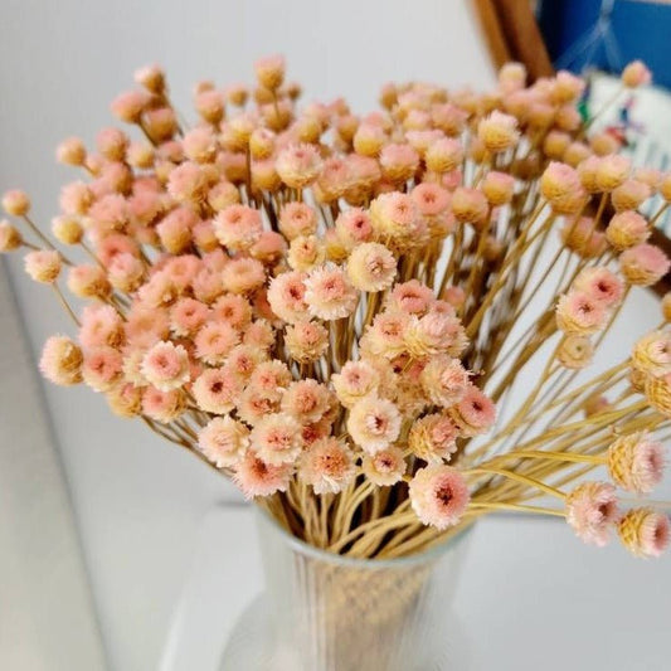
> Please tell me the depth of the surface at 572,197 as seen from the camera. No need to be exact.
39 centimetres from the camera.
> How far into the scene is the vase rim at 364,562, counting from the camera? No need to be exact.
Estimated at 42 centimetres.
> If I'm looking through this camera, how far away is the clear glass vase at 349,611? No need to be exact.
Estimated at 45 centimetres.
